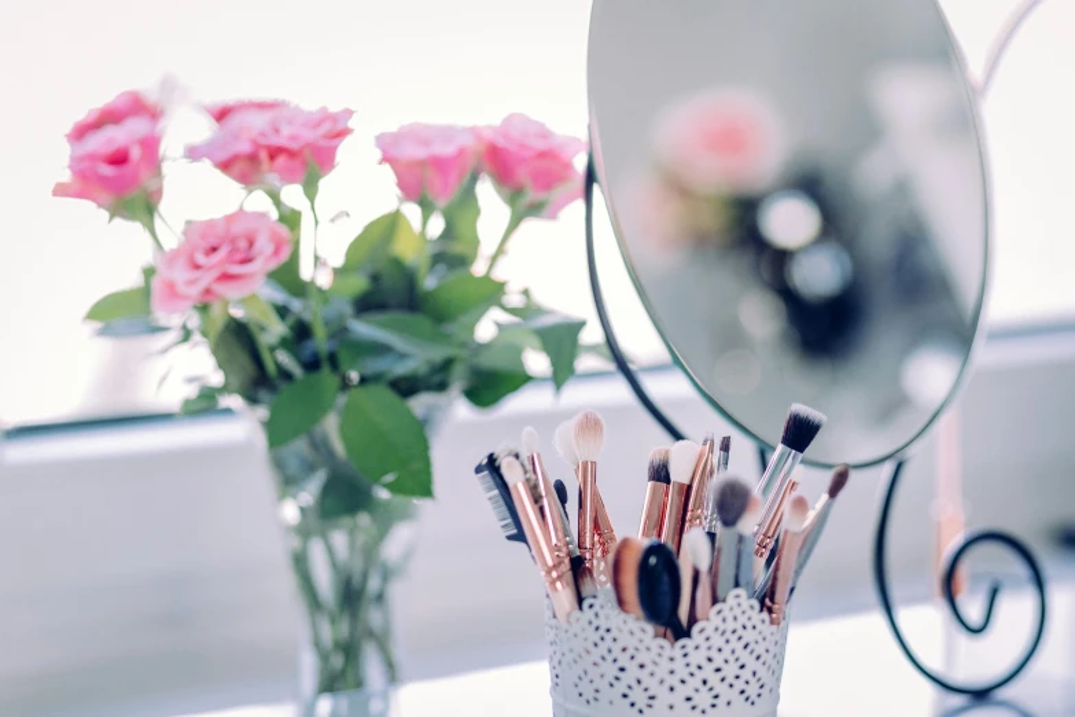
Input: From the clear glass vase near (x=343, y=563), how far is the angled blush brush near (x=820, y=518) in cm?
Output: 25.7
Input: Range to the makeup brush near (x=592, y=493) in cm?
Output: 81.2
Input: Tell me which of the spot at pixel (x=438, y=26) and the angled blush brush near (x=820, y=518) sits nearer to the lens.
Output: angled blush brush near (x=820, y=518)
Input: Do you think the spot at pixel (x=56, y=30) or the bouquet of roses is closer to the camera?
Output: bouquet of roses
Input: Tell me if the clear glass vase is beyond 70 cm from the camera. Yes or no?
Output: yes
Input: Of the spot at pixel (x=457, y=245) and the spot at pixel (x=265, y=583), which one is farther from the camera?
Output: spot at pixel (x=265, y=583)
